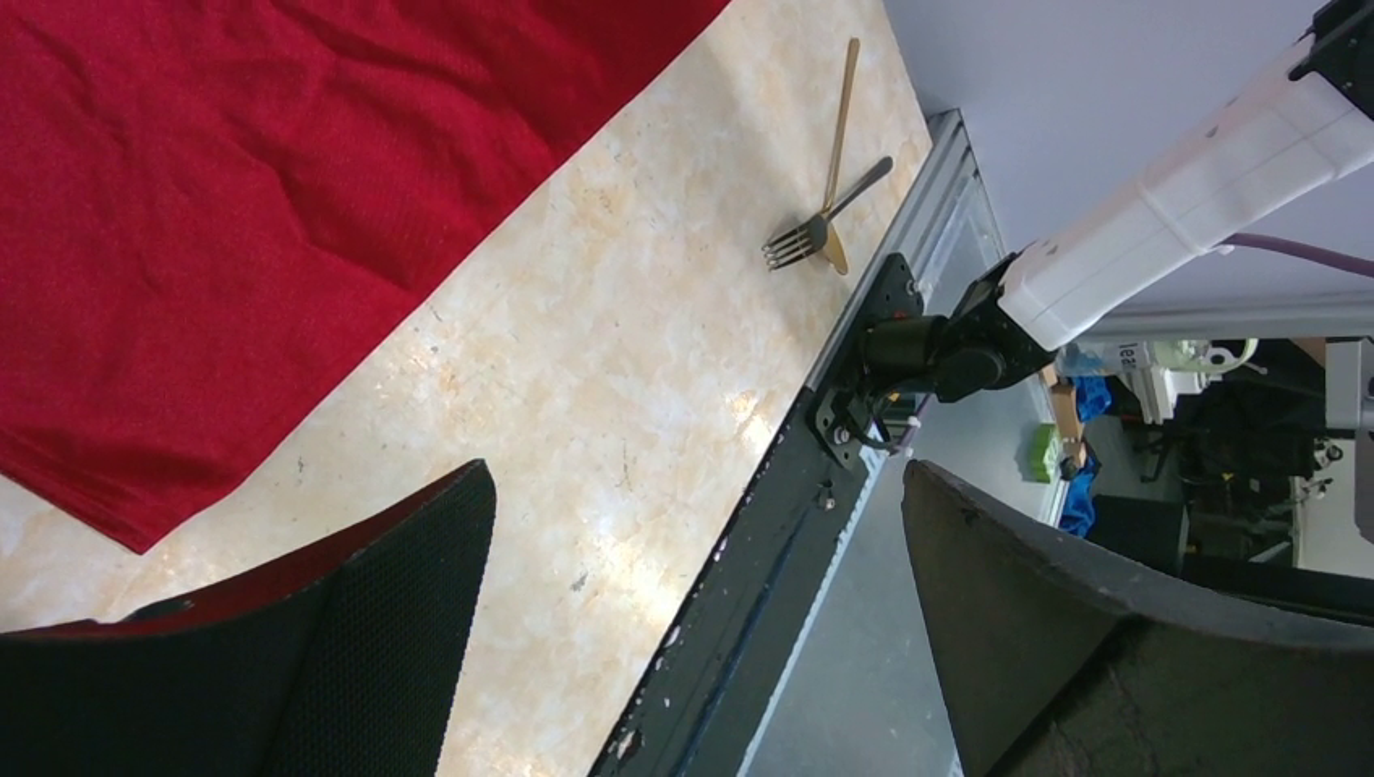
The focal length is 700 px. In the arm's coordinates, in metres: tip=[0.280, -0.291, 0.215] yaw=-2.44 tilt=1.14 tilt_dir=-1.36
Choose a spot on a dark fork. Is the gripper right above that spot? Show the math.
Dark fork: pixel (799, 243)
Spot straight below the gripper: (351, 453)
Gap right in the image ≈ 0.301 m
Gap up in the image ≈ 0.144 m
Image right, in the arm's axes = (cos(yaw), sin(yaw)) = (cos(-2.44), sin(-2.44)) = (-0.764, -0.645)
Image up, in the arm's axes = (-sin(yaw), cos(yaw)) = (0.645, -0.764)
Move = gap right * image right + gap up * image up = 0.301 * (-0.764, -0.645) + 0.144 * (0.645, -0.764) = (-0.137, -0.304) m
Goal = tip + move = (0.280, -0.291) + (-0.137, -0.304) = (0.143, -0.595) m
Length of the move = sqrt((-0.137)^2 + (-0.304)^2) = 0.333 m
Lined up (within 0.02 m)? 0.333 >= 0.02, so no
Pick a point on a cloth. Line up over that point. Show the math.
Cloth: pixel (269, 152)
Spot straight below the gripper: (351, 453)
Gap right in the image ≈ -0.037 m
Gap up in the image ≈ 0.115 m
Image right, in the arm's axes = (cos(yaw), sin(yaw)) = (cos(-2.44), sin(-2.44)) = (-0.764, -0.645)
Image up, in the arm's axes = (-sin(yaw), cos(yaw)) = (0.645, -0.764)
Move = gap right * image right + gap up * image up = -0.037 * (-0.764, -0.645) + 0.115 * (0.645, -0.764) = (0.102, -0.064) m
Goal = tip + move = (0.280, -0.291) + (0.102, -0.064) = (0.382, -0.355) m
Length of the move = sqrt(0.102^2 + (-0.064)^2) = 0.120 m
Lined up to begin with (within 0.02 m)? 0.120 >= 0.02, so no
